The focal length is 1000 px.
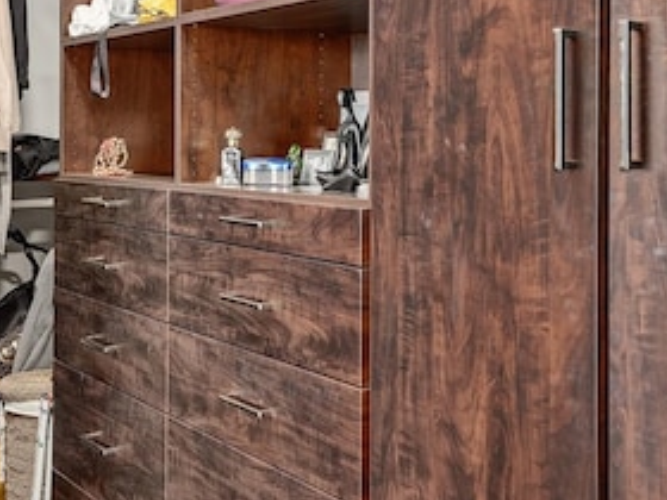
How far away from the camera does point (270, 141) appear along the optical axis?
2099 millimetres

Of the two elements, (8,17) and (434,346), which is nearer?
(434,346)

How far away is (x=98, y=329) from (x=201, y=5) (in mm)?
771

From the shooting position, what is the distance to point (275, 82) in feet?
6.88

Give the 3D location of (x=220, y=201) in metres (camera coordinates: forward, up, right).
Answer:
(1.79, 0.09, -0.21)

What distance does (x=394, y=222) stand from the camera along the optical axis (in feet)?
4.68

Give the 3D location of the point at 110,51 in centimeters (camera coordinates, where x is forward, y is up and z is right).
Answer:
(244, 50, -56)

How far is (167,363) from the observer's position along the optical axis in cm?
199

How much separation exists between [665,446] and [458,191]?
1.28 ft

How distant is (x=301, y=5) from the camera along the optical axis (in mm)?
1709

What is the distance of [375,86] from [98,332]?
42.3 inches

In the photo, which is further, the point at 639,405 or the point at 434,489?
the point at 434,489

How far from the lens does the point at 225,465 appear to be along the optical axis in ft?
6.04

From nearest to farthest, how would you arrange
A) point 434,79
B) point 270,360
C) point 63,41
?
point 434,79 < point 270,360 < point 63,41

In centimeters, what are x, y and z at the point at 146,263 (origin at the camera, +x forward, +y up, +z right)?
(204, -3, -39)

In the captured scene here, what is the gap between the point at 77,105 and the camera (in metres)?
2.44

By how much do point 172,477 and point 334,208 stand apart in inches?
30.2

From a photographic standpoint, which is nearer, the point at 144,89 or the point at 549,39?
the point at 549,39

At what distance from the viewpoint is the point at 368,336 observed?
59.1 inches

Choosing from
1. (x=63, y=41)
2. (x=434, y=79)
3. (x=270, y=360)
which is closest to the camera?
(x=434, y=79)

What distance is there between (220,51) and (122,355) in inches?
27.1

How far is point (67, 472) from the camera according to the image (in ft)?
7.88

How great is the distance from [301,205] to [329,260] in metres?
0.11
